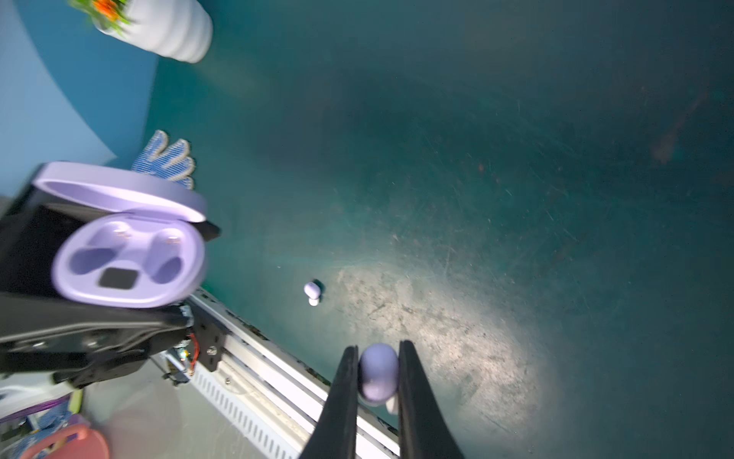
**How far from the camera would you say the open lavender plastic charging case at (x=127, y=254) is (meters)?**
0.107

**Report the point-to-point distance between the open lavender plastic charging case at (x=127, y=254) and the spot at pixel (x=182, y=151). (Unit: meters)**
0.455

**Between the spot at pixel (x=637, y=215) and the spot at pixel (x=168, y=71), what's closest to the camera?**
spot at pixel (x=637, y=215)

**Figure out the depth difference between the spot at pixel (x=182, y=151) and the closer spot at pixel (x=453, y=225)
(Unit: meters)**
0.201

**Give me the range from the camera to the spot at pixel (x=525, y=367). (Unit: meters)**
0.239

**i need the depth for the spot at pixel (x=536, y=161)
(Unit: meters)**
0.243

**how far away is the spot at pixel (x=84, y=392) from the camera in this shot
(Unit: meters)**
0.583

